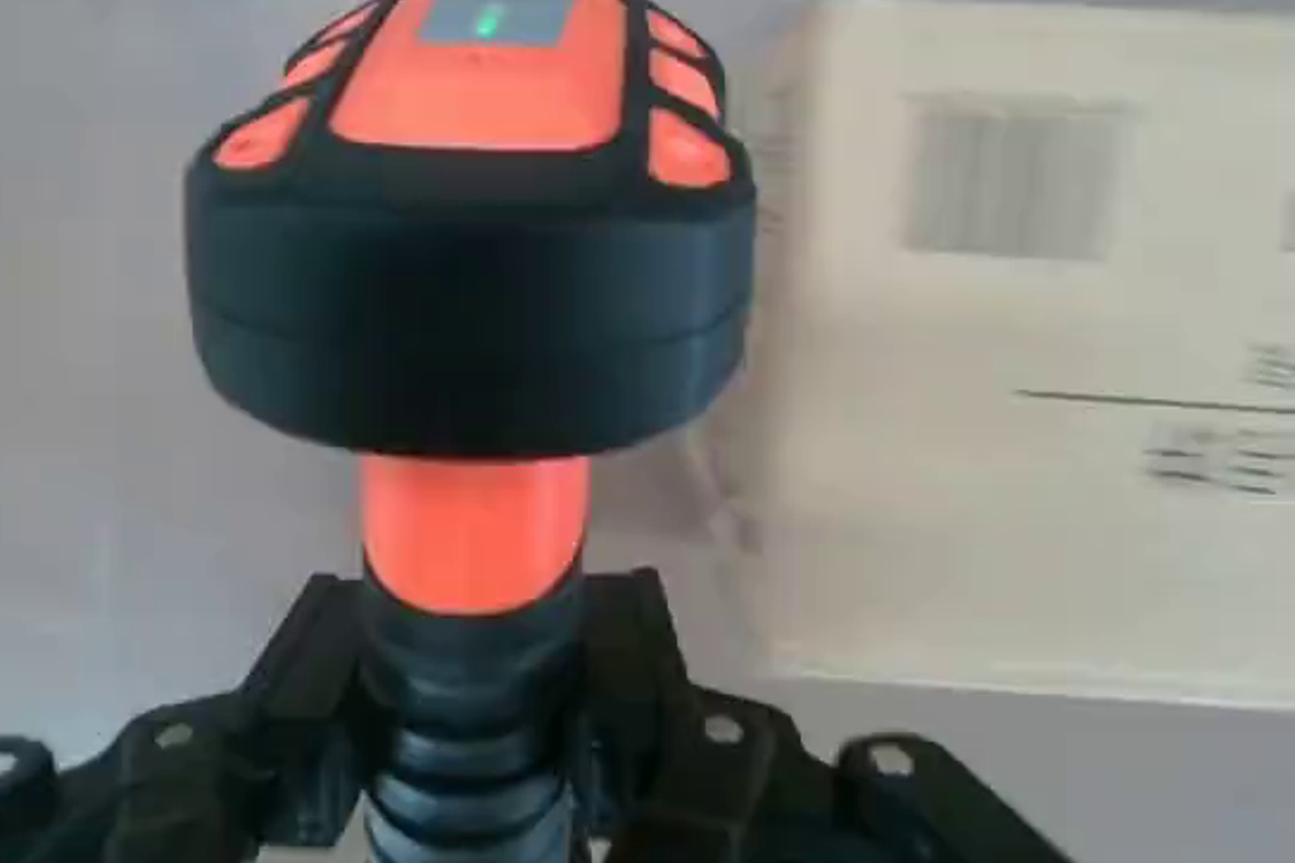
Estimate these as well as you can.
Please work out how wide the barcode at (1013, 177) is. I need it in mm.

54 mm

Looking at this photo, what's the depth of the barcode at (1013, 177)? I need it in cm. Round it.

24 cm

